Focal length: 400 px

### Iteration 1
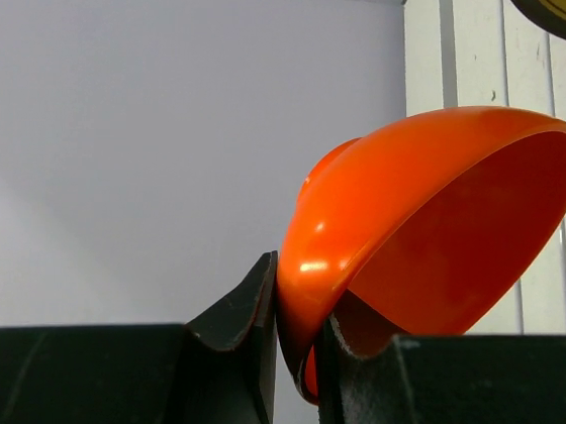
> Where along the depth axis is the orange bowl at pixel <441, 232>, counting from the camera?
About 17.3 cm.
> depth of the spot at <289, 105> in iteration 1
About 65.8 cm.
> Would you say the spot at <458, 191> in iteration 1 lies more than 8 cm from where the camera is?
Yes.

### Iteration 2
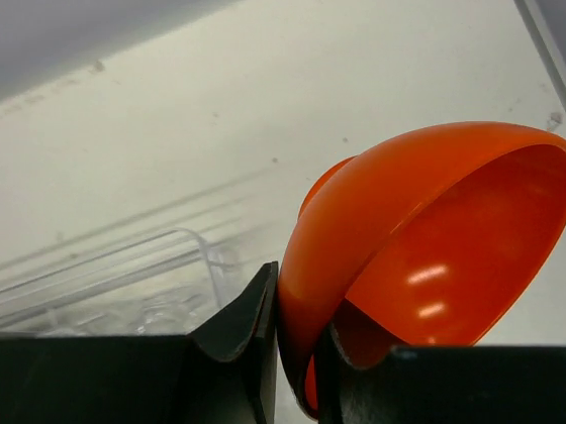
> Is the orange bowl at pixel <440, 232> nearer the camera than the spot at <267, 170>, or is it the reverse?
The orange bowl at pixel <440, 232>.
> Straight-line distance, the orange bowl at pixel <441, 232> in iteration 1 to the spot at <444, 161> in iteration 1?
About 9.0 cm.

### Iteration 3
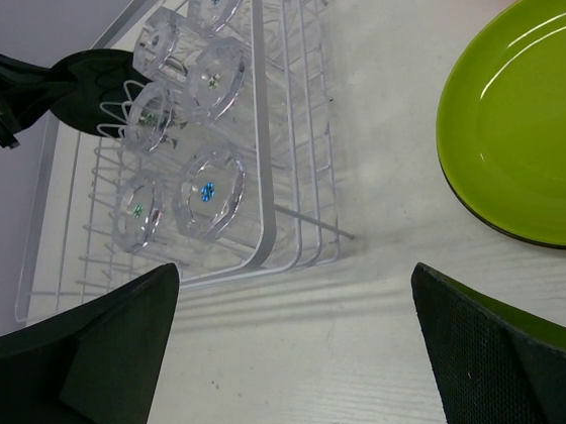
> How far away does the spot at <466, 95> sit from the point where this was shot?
About 24.1 cm.

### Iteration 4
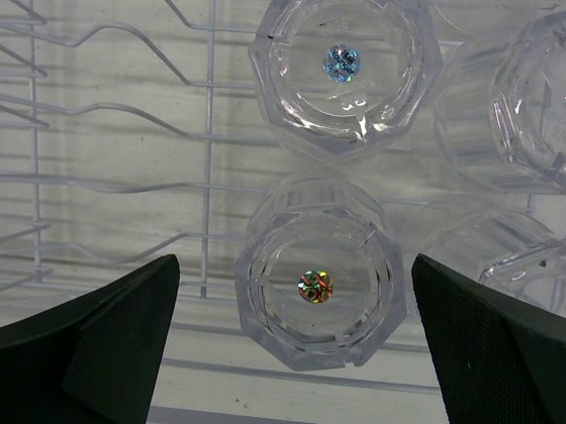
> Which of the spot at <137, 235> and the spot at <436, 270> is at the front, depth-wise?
The spot at <436, 270>.
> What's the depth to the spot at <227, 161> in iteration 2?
About 42.5 cm.
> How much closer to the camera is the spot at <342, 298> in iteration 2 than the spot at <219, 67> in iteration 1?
56.2 cm.
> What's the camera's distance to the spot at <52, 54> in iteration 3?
About 85.4 cm.
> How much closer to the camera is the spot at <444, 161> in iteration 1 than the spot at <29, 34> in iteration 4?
16.5 cm.
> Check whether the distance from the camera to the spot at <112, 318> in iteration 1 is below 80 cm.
Yes.
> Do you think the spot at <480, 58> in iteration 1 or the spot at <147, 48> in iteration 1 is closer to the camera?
The spot at <480, 58> in iteration 1.
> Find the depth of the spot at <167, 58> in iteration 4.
About 24.9 cm.
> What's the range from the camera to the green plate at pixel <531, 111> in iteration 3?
About 22.1 cm.
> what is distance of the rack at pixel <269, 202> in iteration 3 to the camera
About 20.9 cm.
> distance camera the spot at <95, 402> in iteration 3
About 9.0 cm.
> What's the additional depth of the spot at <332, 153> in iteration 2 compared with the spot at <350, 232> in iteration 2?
About 31.4 cm.
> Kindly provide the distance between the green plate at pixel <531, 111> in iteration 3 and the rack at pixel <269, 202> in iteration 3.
About 15.9 cm.
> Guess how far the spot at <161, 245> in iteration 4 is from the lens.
About 27.2 cm.
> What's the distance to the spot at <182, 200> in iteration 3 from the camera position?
About 26.3 cm.
